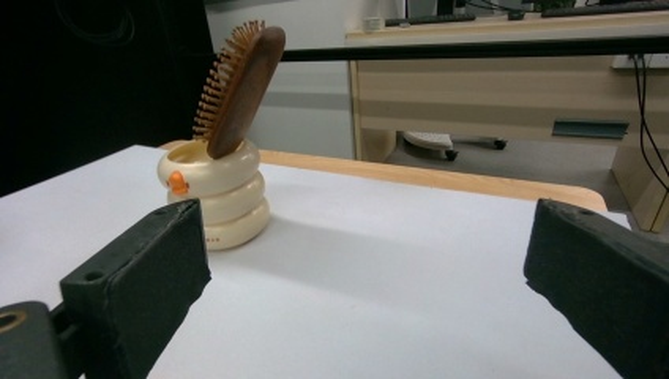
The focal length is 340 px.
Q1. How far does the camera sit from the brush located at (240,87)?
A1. 0.28m.

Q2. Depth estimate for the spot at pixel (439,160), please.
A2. 1.96m.

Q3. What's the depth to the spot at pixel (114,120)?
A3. 1.44m.

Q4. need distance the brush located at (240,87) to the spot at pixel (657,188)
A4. 1.57m.

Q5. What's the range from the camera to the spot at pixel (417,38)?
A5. 1.29m.

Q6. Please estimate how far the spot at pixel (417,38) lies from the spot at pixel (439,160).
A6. 0.83m.

